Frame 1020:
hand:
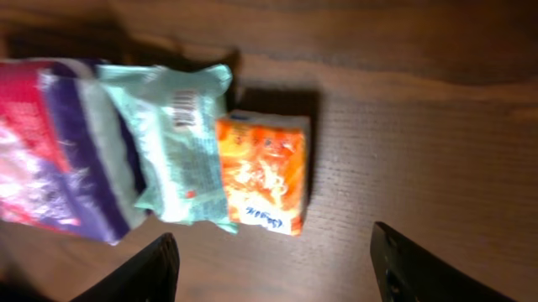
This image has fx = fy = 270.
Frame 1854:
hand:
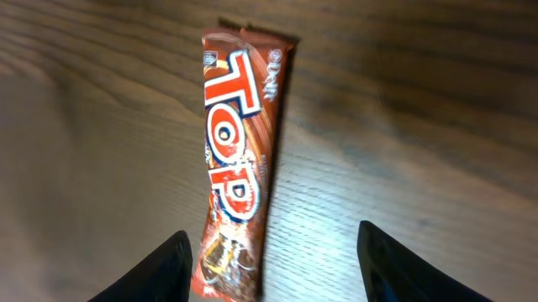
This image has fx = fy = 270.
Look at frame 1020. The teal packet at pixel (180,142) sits 16.4 cm from the camera.
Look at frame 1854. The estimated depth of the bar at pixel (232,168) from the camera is 14.6 cm.
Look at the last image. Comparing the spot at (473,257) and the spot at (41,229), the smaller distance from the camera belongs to the spot at (473,257).
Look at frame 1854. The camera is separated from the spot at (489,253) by 12.4 cm.
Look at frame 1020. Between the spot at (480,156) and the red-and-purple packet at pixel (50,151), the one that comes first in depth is the spot at (480,156).
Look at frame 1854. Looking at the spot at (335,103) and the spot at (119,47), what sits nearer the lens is the spot at (335,103).
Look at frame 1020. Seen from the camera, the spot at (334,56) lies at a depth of 14.0 cm.
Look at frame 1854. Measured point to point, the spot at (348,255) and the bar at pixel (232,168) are 8.0 cm apart.
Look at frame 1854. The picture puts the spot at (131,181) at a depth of 20.8 cm.
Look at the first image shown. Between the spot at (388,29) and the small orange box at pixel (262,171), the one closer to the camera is the spot at (388,29).
